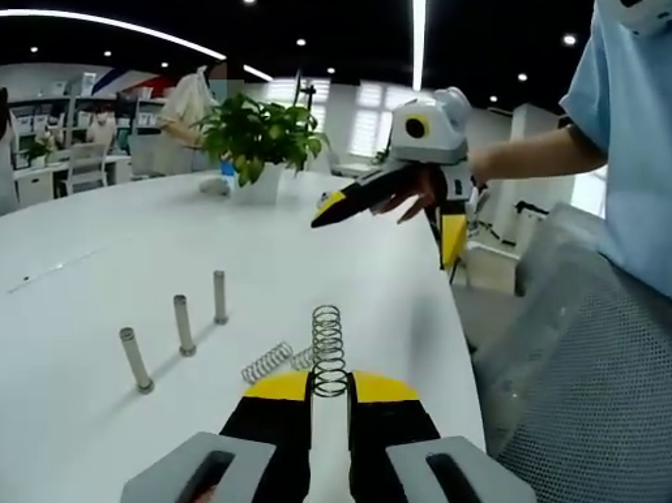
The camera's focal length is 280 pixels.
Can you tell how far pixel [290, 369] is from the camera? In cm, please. Its depth is about 22.2 cm.
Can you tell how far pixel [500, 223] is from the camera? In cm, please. Its depth is about 401.6 cm.
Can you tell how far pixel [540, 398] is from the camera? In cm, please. Its depth is about 16.8 cm.
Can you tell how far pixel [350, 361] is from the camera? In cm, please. Its depth is about 24.3 cm.
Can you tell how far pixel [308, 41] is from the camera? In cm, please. Its depth is about 362.6 cm.
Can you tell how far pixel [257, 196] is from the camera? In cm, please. Its depth is about 76.2 cm.
